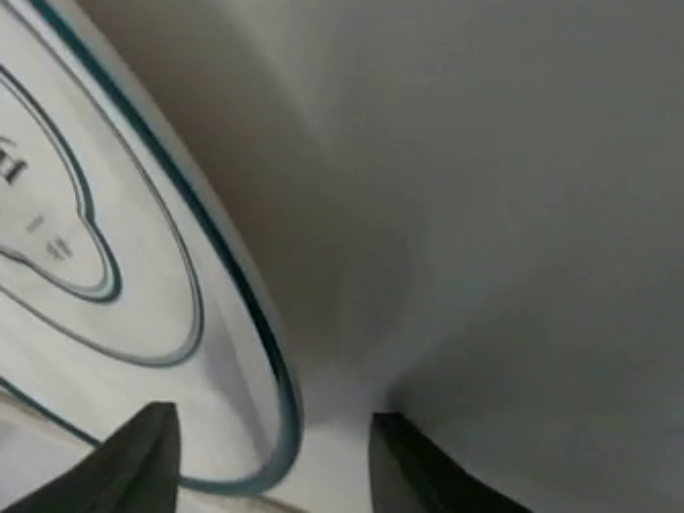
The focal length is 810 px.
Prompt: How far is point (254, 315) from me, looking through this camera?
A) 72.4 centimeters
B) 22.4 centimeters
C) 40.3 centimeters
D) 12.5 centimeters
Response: D

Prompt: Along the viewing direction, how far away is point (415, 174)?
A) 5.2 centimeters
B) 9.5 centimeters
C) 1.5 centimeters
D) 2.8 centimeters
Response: B

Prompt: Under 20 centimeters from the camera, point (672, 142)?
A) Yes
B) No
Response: A

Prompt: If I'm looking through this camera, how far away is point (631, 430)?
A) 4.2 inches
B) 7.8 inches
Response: A

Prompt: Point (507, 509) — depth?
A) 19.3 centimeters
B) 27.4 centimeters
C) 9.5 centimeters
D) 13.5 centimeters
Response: C

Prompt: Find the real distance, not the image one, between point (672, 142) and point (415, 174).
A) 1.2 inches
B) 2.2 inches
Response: A

